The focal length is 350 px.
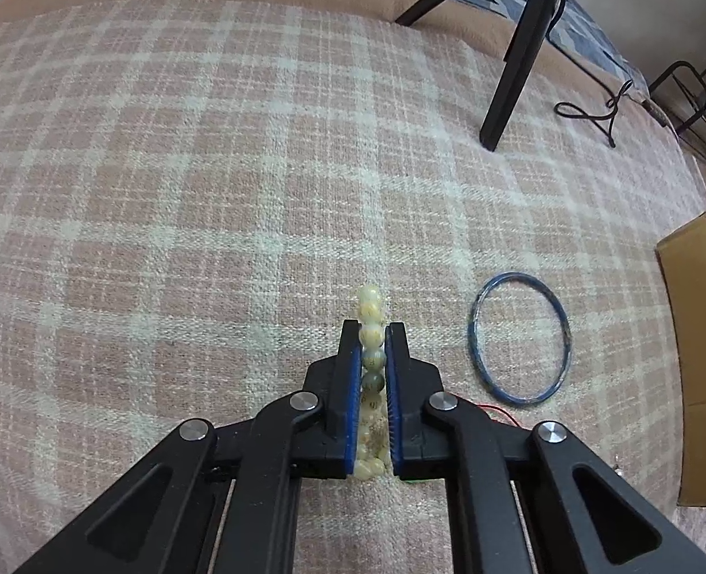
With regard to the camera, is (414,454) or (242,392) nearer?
(414,454)

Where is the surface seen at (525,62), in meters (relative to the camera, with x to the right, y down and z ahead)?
(0.109, -0.139, 0.170)

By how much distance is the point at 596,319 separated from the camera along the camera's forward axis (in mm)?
183

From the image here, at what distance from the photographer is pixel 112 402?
0.11 m

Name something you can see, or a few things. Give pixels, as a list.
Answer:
- blue bangle (519, 340)
- cream bead bracelet (372, 340)

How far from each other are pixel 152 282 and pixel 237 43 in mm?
160

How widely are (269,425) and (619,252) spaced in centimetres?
26.3

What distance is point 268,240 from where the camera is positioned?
148mm

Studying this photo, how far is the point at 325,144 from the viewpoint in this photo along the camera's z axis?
0.17 metres

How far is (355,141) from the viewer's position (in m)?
0.18

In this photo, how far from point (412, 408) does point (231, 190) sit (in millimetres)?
122

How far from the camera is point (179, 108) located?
0.506 feet

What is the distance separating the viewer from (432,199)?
17.7cm

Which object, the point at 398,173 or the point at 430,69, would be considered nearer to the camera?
the point at 398,173

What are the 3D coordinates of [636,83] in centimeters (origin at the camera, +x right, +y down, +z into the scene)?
(54.5, -36.9, 42.6)

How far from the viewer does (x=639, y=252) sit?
0.720ft

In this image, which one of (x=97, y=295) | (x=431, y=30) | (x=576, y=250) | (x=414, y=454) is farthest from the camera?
(x=431, y=30)

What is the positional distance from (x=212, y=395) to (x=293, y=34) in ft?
0.72
